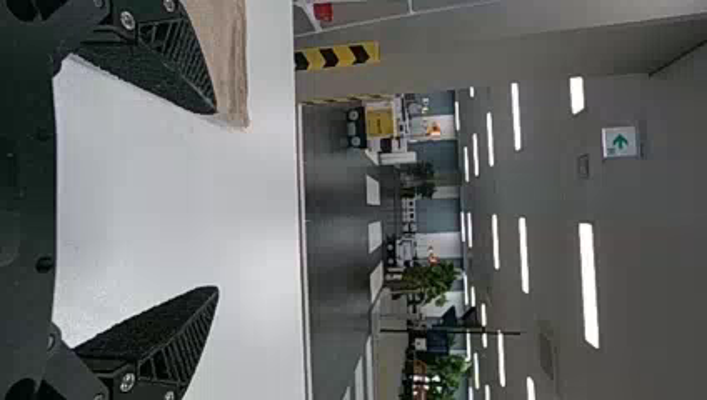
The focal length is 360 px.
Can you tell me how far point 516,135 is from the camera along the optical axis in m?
6.283

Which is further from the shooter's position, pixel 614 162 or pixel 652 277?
pixel 614 162

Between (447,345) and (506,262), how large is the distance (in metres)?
4.393

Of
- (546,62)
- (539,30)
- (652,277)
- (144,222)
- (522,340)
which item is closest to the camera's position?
(144,222)

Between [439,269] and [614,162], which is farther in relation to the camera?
[439,269]

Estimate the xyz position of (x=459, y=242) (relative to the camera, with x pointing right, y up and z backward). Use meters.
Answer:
(2.911, -1.278, -10.489)

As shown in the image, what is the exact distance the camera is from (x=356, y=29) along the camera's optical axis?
7.169 ft

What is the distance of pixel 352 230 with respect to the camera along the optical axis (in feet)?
17.198

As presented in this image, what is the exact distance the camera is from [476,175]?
989.7 cm

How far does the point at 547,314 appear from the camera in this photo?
5128 mm

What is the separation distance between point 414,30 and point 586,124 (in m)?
2.534

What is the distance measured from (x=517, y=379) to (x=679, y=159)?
5906mm

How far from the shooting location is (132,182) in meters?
0.275

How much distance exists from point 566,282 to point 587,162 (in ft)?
5.193

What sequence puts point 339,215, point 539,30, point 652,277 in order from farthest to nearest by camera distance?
point 339,215, point 652,277, point 539,30

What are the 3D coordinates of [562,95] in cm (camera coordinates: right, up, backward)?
(238.4, 120.1, -420.4)

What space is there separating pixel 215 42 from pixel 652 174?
3246 mm

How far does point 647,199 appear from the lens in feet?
8.948

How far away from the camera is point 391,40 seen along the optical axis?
7.038 ft

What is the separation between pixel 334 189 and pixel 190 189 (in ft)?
12.906

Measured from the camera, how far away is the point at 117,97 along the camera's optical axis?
265 mm

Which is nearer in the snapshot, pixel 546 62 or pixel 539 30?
pixel 539 30

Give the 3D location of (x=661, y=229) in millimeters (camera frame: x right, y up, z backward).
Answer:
(2182, -222, -2589)
